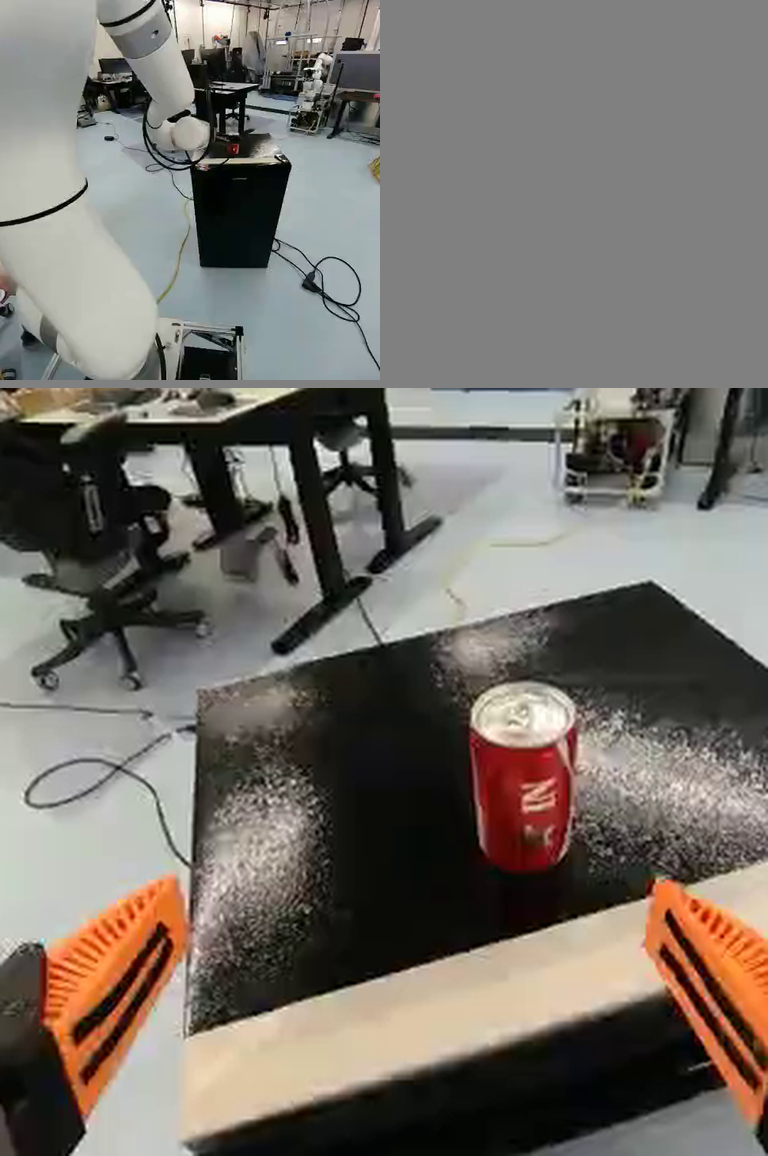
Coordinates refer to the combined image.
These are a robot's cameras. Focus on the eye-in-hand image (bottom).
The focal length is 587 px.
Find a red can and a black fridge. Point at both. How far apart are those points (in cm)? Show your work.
Red can: pixel (525, 780), depth ≈ 30.8 cm
Black fridge: pixel (319, 914), depth ≈ 35.8 cm
Difference across the image ≈ 14.3 cm
Depth difference = 35.8 - 30.8 = 5.0 cm
Total distance = sqrt(difference across the image^2 + depth difference^2) = sqrt(14.3^2 + 5.0^2) = 15.1 cm
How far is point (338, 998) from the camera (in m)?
0.314
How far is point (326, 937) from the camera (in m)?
0.346
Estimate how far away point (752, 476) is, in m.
2.885
